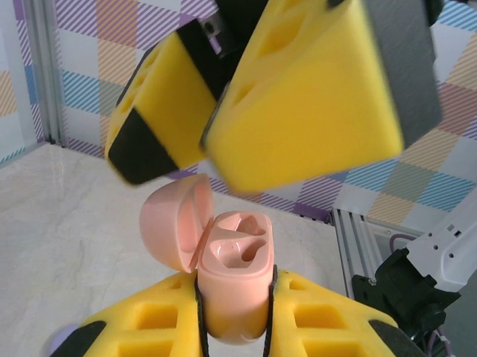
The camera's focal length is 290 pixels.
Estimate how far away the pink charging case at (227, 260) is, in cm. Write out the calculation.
Actual size ~ 4.6 cm
Opposite edges: (170, 183), (267, 314)
Size in the image = sqrt((267 - 170)**2 + (314 - 183)**2) = 163 px
Distance = focal length * actual size / size in the image = 290 * 4.6 / 163 = 8.2 cm
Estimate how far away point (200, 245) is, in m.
0.087
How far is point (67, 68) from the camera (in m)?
0.672
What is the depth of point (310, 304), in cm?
6.7
